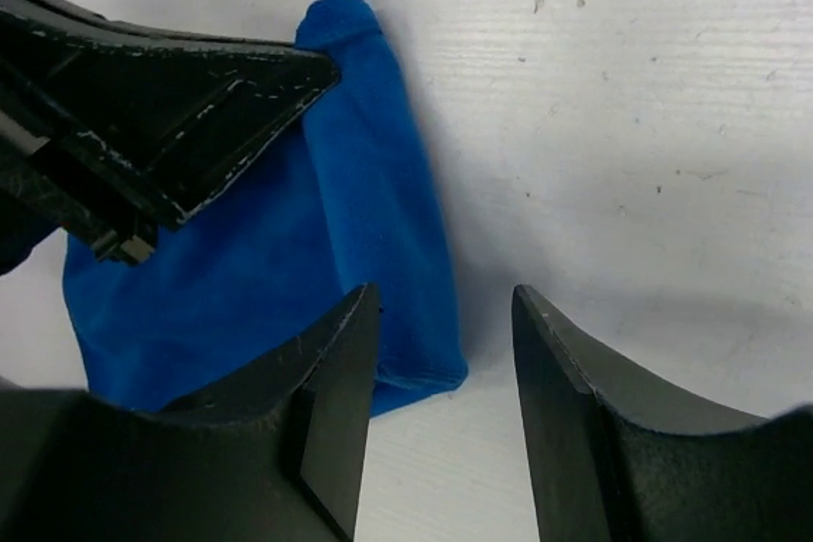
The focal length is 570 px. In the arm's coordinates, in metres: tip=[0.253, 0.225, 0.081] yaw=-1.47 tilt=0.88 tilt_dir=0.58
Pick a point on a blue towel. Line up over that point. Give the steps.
Blue towel: at (333, 213)
Going straight down, the gripper lands at: (539, 258)
Error right in the image ≈ -0.066 m
Error up in the image ≈ 0.017 m
Image right, in the arm's axes = (cos(yaw), sin(yaw)) = (cos(-1.47), sin(-1.47)) = (0.101, -0.995)
Image up, in the arm's axes = (-sin(yaw), cos(yaw)) = (0.995, 0.101)
Move = error right × image right + error up × image up = -0.066 × (0.101, -0.995) + 0.017 × (0.995, 0.101) = (0.010, 0.067) m
New position = tip + move = (0.253, 0.225) + (0.010, 0.067) = (0.263, 0.292) m
Length of the move = √(0.010² + 0.067²) = 0.068 m
Lined up already (within 0.02 m)? 0.068 ≥ 0.02, so no
